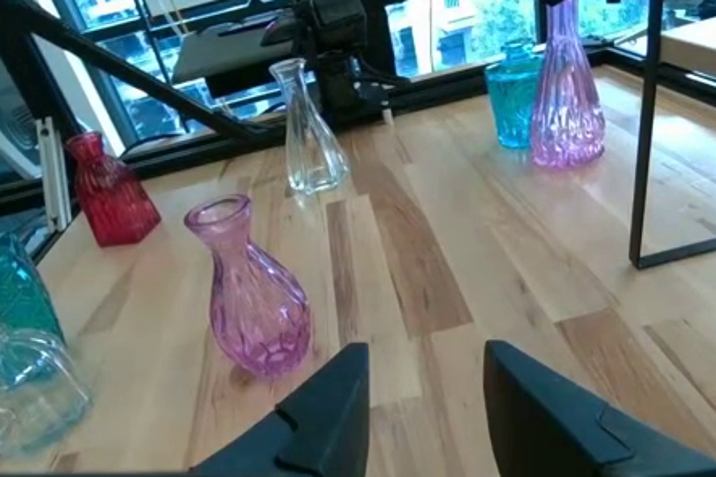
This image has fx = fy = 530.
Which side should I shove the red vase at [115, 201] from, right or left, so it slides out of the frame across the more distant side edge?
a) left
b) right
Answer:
a
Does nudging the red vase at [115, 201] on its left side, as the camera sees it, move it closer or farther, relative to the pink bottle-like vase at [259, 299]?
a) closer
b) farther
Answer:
a
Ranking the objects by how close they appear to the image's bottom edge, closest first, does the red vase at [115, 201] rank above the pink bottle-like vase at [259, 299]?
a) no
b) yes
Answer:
a
